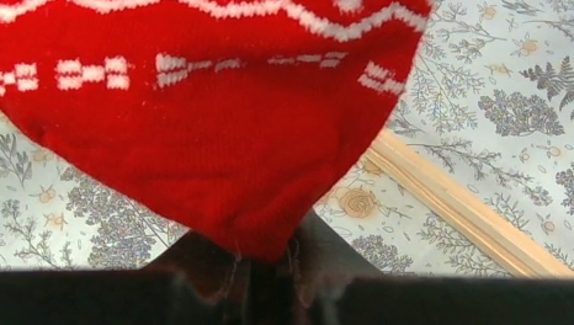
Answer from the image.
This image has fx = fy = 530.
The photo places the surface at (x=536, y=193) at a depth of 451 mm.
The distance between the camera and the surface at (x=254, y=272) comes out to 88 mm.
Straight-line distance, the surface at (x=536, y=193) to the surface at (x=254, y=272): 420 mm.
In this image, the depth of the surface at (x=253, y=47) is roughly 76 mm.
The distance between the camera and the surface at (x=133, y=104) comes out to 79 mm.
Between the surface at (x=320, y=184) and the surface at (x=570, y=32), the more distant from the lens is the surface at (x=570, y=32).
